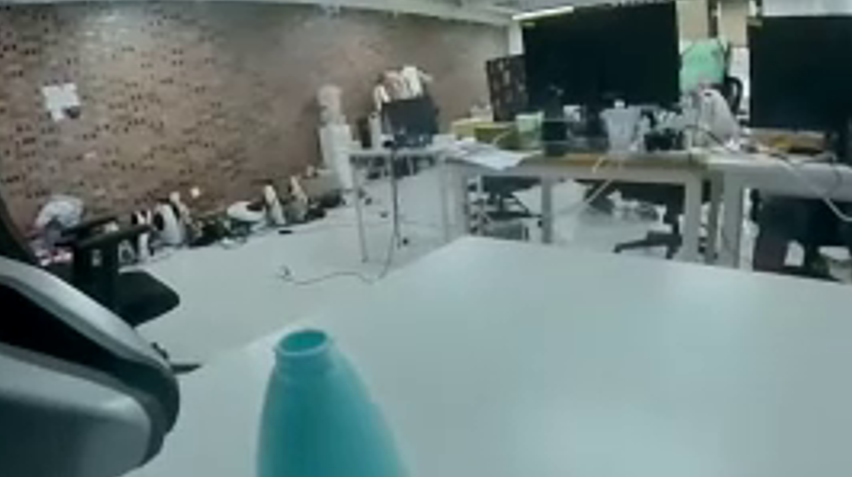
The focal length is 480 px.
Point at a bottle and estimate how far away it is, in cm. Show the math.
Position in the image: (328, 417)
Opposite edges: (260, 415), (379, 410)
Size in the image = √((379 - 260)² + (415 - 410)²) = 119 px
Actual size ≈ 5.0 cm
Depth = focal length · actual size / size in the image = 480 · 5.0 / 119 = 20.2 cm
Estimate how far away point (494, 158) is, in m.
1.805
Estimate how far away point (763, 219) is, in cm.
166.7
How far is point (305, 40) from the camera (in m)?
5.748
